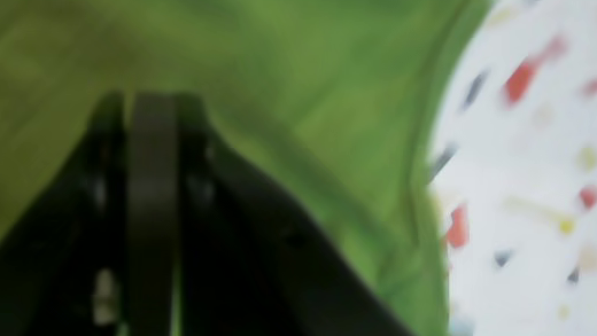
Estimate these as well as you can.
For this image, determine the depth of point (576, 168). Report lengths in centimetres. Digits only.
24.7

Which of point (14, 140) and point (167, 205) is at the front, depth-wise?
point (167, 205)

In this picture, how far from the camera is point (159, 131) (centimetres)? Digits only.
9.8

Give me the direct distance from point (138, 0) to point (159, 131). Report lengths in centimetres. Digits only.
9.6

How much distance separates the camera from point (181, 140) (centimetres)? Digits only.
10.0

